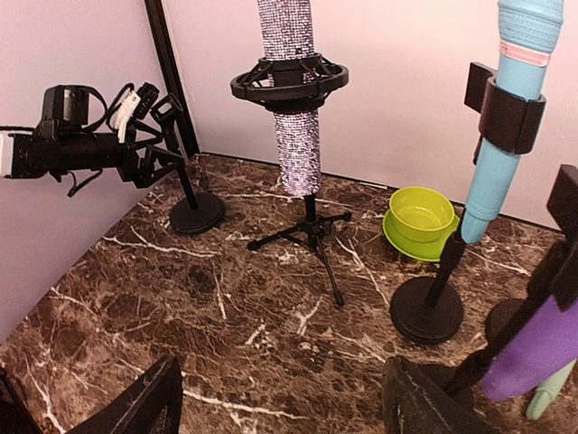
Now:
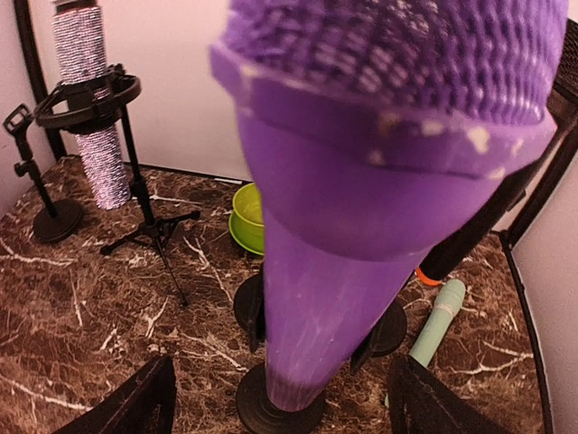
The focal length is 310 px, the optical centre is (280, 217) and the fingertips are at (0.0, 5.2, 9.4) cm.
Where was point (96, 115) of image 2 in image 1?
[316, 92]
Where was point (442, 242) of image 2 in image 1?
out of view
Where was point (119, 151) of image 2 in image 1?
[317, 138]
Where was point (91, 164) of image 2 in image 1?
[291, 146]
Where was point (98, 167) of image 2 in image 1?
[297, 151]
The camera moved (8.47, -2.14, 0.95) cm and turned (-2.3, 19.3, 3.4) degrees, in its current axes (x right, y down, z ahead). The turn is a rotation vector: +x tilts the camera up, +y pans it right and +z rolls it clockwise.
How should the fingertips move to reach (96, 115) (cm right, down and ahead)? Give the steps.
Same point in image 1: (316, 92)
Lens distortion: too large to triangulate
Depth ~ 19.5 cm
Right of the camera ~ -13.8 cm
Down from the camera ~ -7.7 cm
From the fingertips = (right, down, depth) - fingertips = (-13.8, -7.7, 19.5) - (0.0, 5.2, 9.4) = (-13.8, -12.9, 10.1) cm
Between the fingers? no
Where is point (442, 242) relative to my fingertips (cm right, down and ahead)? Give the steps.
Same point in image 1: out of view, so can't triangulate
Depth ~ 23.3 cm
Right of the camera ~ 13.5 cm
Down from the camera ~ 2.1 cm
From the fingertips = (right, down, depth) - fingertips = (13.5, 2.1, 23.3) - (0.0, 5.2, 9.4) = (13.5, -3.1, 13.9) cm
Between the fingers? no
